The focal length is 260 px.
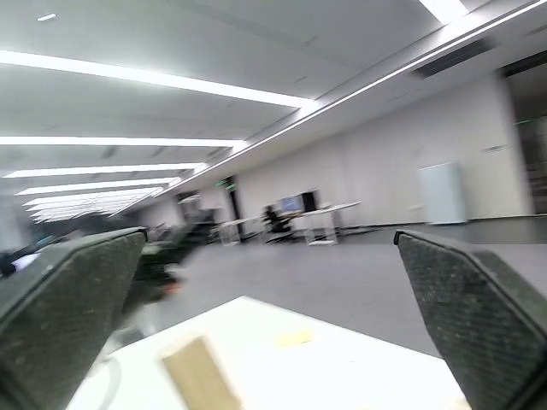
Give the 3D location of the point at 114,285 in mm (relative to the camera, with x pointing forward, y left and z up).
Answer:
(87, 53, -22)

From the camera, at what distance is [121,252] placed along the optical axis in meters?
0.09

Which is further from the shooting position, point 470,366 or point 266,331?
point 266,331

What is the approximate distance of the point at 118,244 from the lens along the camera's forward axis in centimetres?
8.8

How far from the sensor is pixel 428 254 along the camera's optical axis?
0.08 meters

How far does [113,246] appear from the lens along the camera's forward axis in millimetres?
86

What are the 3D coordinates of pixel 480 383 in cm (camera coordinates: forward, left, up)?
(6.8, -5.5, -4.3)

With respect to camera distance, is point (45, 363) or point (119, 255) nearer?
point (45, 363)

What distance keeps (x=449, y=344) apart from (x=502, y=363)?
0.052ft

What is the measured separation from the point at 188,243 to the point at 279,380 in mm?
354

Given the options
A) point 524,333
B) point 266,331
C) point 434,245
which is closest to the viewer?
point 524,333

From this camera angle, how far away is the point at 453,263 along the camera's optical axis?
71 mm

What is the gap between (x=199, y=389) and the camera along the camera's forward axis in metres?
0.40

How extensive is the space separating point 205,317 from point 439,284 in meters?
0.90

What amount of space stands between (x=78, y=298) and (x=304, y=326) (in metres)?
0.66

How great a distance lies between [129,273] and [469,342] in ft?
0.36

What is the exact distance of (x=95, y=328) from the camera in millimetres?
80

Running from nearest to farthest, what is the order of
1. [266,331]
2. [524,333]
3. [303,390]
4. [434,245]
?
[524,333] → [434,245] → [303,390] → [266,331]

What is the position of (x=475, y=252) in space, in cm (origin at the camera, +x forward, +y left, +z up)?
(6.9, -5.4, -0.9)

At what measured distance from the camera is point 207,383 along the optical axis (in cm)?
41.3

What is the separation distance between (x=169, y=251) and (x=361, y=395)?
0.38 m

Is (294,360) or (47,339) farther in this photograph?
(294,360)

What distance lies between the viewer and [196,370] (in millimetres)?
405
